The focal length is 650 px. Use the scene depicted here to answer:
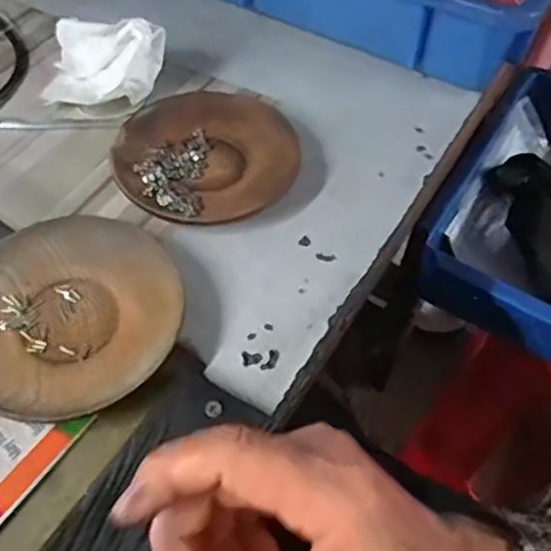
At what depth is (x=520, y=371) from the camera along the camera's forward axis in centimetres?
64.2

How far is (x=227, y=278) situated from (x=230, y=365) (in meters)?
0.051

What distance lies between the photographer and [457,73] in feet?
1.524

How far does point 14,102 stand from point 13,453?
0.846 feet

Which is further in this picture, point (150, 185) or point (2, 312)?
point (150, 185)

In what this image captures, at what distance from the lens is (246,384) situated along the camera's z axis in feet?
1.079

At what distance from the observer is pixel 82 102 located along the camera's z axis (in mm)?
438

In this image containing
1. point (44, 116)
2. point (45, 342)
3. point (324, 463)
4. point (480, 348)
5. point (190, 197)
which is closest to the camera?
point (324, 463)

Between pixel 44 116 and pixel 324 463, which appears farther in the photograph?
pixel 44 116

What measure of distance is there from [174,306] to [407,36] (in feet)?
0.878

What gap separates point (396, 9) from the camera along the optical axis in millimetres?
442

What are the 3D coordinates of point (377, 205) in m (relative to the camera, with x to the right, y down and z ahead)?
(0.063, -0.044, 0.405)

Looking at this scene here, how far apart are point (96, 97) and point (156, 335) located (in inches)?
7.92

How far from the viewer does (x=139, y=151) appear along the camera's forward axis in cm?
40.7

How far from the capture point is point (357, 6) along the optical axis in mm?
460

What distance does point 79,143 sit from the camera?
1.380 feet

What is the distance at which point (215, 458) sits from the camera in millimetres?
209

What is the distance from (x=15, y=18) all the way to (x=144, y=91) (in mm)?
159

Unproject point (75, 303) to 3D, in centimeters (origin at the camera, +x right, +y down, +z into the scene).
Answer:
(-10.5, 1.4, 34.2)

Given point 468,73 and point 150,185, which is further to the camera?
point 468,73

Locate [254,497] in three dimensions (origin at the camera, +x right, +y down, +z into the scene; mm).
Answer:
(-7, 68, 210)

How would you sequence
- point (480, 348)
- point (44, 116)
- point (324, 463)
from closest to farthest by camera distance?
1. point (324, 463)
2. point (44, 116)
3. point (480, 348)

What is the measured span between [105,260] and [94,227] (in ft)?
0.074
